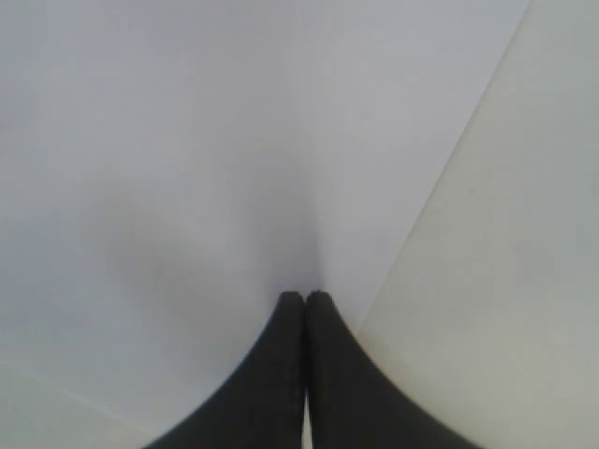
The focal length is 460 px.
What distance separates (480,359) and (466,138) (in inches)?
2.41

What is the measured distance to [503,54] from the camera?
0.420 feet

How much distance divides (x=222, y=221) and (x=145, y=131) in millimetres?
32

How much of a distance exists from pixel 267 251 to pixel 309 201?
1.8 centimetres

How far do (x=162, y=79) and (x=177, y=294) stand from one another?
0.193 ft

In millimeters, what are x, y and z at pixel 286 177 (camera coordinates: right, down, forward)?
(-3, -8, 127)

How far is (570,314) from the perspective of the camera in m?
0.13

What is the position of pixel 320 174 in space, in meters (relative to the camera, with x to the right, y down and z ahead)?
(0.006, -0.008, 0.127)

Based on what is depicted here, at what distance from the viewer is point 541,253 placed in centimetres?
12.9

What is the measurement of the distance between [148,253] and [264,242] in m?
0.03

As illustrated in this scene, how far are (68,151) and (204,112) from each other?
3.8 cm

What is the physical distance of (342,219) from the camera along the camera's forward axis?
12.7cm

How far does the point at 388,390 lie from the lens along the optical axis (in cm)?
7.5

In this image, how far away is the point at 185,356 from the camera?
12.7cm

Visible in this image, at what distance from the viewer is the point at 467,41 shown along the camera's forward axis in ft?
0.42

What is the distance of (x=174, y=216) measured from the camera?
127 millimetres

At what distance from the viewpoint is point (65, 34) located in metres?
0.13

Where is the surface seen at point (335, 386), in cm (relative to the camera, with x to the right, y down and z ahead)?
(0.6, 3.0, 7.5)
